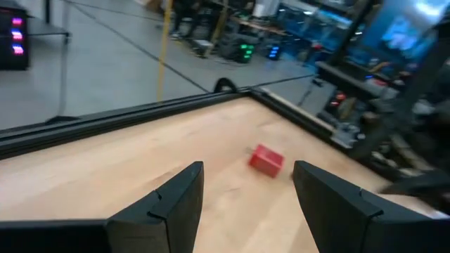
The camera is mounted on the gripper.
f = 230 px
Query: Lateral offset direction of the red block relative to the TCP: left or right? Tell me briefly.
Result: Right.
